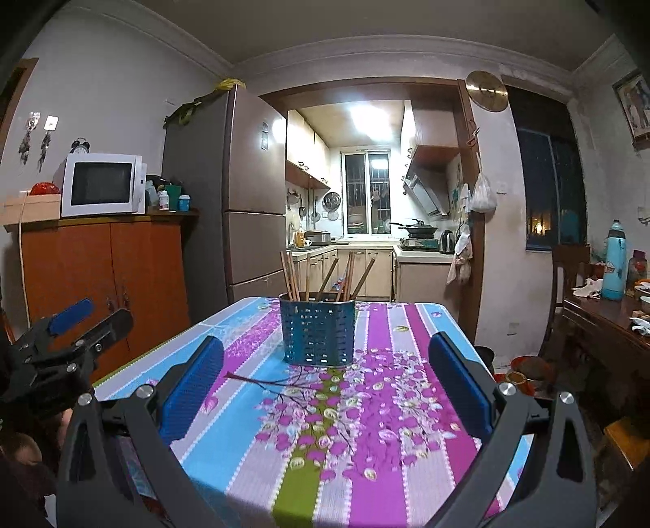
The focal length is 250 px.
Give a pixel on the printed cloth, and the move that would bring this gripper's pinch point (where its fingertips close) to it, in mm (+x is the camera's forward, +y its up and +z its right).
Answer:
[325,427], offset (176, -190, -2)

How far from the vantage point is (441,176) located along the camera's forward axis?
220.1cm

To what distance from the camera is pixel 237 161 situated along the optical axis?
3.543 ft

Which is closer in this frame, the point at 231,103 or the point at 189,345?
the point at 189,345

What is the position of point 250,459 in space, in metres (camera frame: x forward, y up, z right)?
(0.237, -0.241, -0.096)

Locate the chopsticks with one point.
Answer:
(291, 276)

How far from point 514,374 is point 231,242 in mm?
1740

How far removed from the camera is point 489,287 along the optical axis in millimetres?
1414

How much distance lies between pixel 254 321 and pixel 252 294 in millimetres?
550

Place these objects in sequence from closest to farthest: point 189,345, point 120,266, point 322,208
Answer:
point 189,345 → point 120,266 → point 322,208

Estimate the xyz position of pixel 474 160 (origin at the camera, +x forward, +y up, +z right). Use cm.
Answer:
(132.3, 71.4, 98.1)

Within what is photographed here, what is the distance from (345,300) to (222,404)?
1.012 feet

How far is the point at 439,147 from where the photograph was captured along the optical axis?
5.348 ft

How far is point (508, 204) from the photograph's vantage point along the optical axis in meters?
1.31

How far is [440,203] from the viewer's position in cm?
222.4

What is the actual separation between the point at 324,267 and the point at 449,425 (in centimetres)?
255.3

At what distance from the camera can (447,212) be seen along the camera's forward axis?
220.4cm

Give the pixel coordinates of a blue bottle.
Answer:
[614,260]

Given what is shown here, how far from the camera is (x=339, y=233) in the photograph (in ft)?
12.52

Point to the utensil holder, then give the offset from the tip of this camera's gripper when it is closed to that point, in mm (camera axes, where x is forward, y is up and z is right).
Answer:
(318, 330), offset (334, -80, -16)

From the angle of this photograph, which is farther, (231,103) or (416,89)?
(416,89)

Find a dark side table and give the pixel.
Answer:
[601,321]
